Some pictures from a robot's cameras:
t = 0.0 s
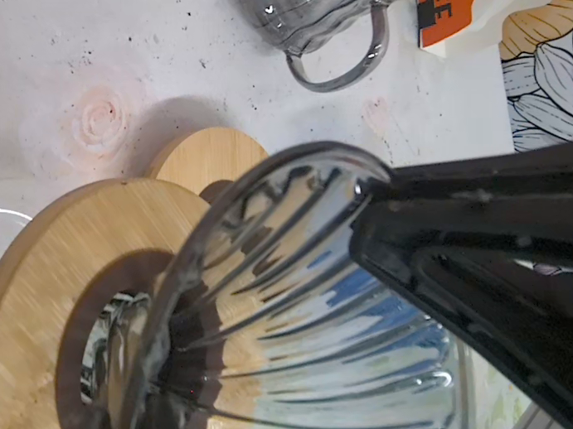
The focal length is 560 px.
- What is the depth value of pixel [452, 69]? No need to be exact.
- 25 in.
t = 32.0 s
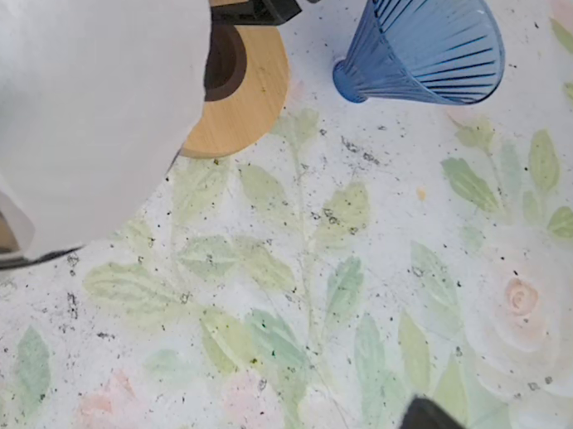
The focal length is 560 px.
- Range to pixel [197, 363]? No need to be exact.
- 12 in.
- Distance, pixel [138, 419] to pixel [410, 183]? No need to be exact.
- 9 in.
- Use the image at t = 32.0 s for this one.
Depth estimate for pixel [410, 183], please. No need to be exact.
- 17 in.
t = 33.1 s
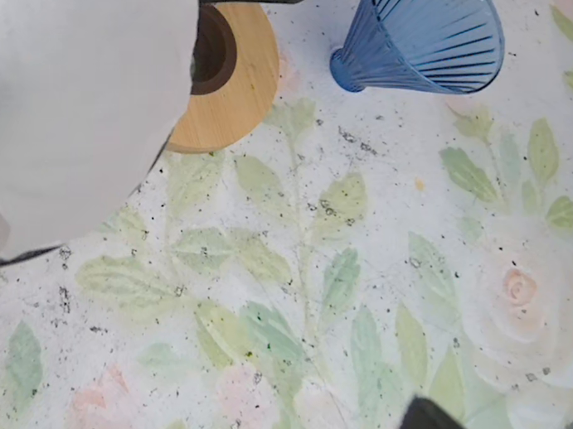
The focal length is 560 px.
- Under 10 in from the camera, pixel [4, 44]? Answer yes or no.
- Yes.
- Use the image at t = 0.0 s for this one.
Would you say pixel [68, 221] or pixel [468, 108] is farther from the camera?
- Pixel [468, 108].
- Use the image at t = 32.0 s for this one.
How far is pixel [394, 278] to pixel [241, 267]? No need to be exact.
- 4 in.
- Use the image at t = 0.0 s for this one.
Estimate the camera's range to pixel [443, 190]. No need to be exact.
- 6 in.
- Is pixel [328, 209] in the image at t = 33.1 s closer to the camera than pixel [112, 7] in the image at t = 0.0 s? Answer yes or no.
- No.
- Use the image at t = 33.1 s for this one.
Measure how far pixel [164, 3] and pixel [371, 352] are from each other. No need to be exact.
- 11 in.
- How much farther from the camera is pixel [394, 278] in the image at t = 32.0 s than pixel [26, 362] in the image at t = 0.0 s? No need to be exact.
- 11 in.
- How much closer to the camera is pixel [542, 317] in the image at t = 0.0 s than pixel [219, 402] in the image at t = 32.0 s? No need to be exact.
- 7 in.
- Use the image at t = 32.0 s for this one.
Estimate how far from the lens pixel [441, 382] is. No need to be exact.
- 16 in.
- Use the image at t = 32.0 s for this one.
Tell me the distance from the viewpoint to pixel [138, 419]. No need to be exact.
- 12 in.
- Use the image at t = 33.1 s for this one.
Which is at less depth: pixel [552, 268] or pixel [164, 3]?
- Pixel [164, 3].
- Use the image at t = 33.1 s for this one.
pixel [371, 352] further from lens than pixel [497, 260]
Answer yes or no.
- No.
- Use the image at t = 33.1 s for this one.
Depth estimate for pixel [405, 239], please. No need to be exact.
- 16 in.
